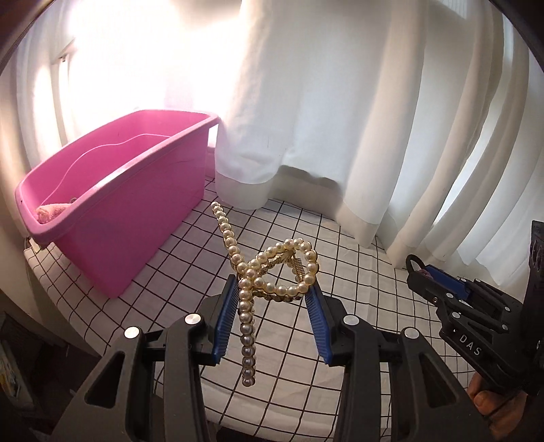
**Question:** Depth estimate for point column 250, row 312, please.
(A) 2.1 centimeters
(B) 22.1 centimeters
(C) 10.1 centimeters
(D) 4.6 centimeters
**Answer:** (C) 10.1 centimeters

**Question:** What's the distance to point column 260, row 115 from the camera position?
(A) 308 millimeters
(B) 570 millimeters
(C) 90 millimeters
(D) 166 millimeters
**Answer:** (A) 308 millimeters

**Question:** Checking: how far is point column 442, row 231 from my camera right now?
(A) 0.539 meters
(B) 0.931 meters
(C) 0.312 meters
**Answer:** (C) 0.312 meters

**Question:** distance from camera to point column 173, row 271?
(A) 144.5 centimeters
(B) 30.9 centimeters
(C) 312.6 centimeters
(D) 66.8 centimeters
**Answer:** (B) 30.9 centimeters

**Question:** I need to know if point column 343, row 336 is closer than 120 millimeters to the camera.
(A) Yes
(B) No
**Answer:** (A) Yes

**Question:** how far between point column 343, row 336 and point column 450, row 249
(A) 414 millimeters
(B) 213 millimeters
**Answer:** (A) 414 millimeters

